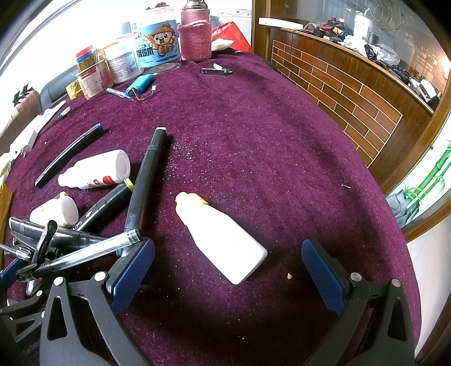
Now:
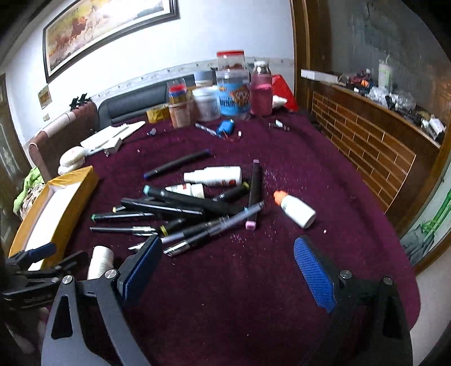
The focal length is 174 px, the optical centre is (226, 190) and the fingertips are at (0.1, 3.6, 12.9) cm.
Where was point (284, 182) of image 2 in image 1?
[207, 161]
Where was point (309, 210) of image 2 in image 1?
[248, 238]
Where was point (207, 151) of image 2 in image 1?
[99, 127]
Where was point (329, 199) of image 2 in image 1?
[299, 192]
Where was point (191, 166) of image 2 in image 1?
[79, 155]
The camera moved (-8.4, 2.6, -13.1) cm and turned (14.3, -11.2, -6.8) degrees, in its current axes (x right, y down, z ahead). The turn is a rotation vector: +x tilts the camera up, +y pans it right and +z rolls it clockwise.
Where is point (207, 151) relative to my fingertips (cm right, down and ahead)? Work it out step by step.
In image 1: (99, 127)
Lens distortion: too large to triangulate
Depth by eye ≈ 35.4 cm
Right of the camera = (x − centre x) × depth ÷ focal length = (207 − 226) × 35.4 ÷ 174 = -3.9 cm
Down from the camera = (y − centre y) × depth ÷ focal length = (151 − 190) × 35.4 ÷ 174 = -7.9 cm
From the fingertips = (right, down, depth) − fingertips = (-3.9, -7.9, 35.4) − (0.1, 3.6, 12.9) = (-4.0, -11.5, 22.5) cm
Between the fingers? no
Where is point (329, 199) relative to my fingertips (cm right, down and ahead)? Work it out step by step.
In image 1: (299, 192)
Lens distortion: large, but it has little effect on this depth
Corrected for the turn = (299, 192) rotated by (-14.3, 11.2, 6.8) degrees = (344, 252)
Parallax in y = 252 − 199 = 53 px
Pixels from centre = 252 − 190 = 62 px
Depth = (focal length × move down − pixels from centre × move ahead) ÷ parallax = (174 × 2.6 − 62 × (-13.1)) ÷ 53 = (452.4 − (-812.2)) ÷ 53 = 1264.6 ÷ 53 = 23.9 cm
Right of the camera ≈ 16.2 cm
Down from the camera ≈ 1.4 cm
From the fingertips = (right, down, depth) − fingertips = (16.2, 1.4, 23.9) − (0.1, 3.6, 12.9) = (16.1, -2.2, 11.0) cm
Between the fingers? no
